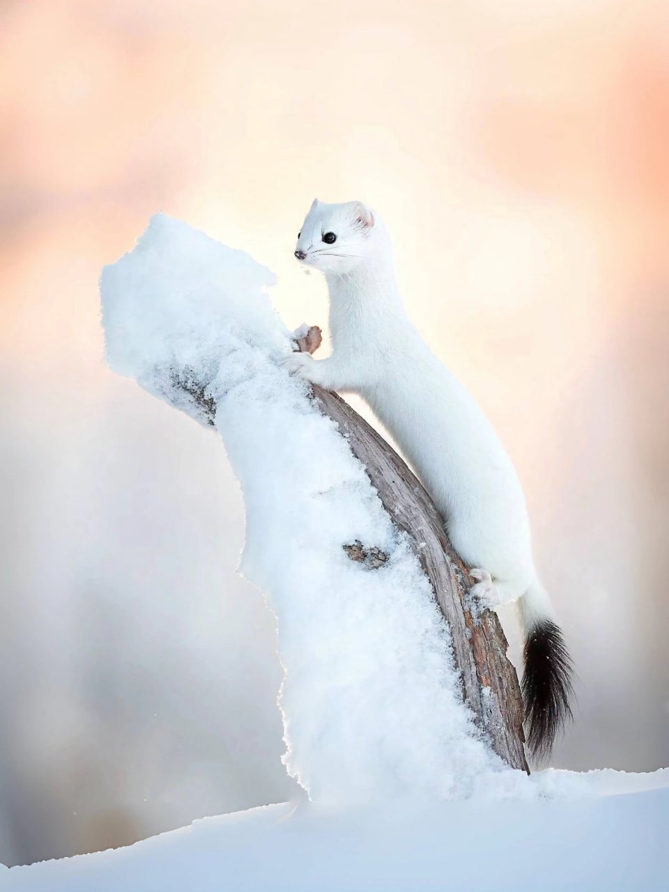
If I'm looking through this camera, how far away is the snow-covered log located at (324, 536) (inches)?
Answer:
24.4 in.
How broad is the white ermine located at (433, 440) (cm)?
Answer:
4.8 cm.
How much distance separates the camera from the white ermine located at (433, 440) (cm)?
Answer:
69.4 cm.
